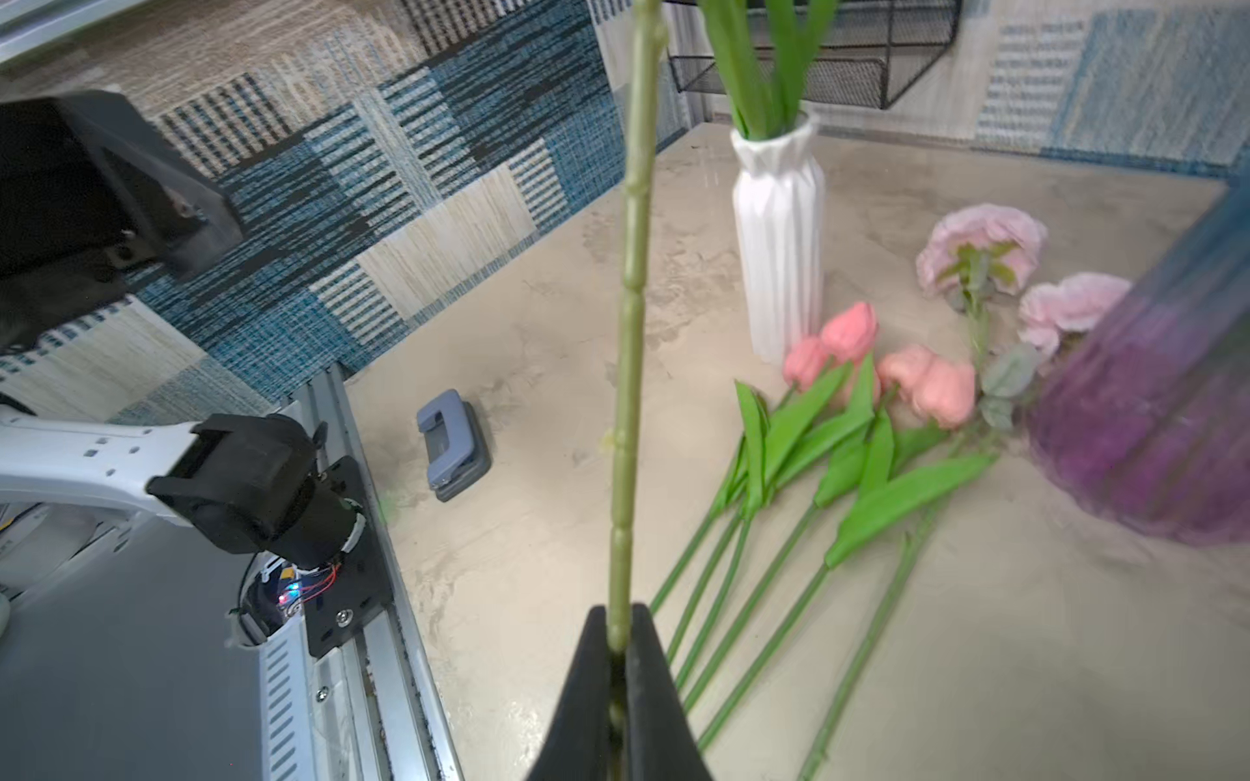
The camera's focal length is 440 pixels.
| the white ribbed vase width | 5 centimeters |
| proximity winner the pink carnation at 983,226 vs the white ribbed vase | the white ribbed vase |
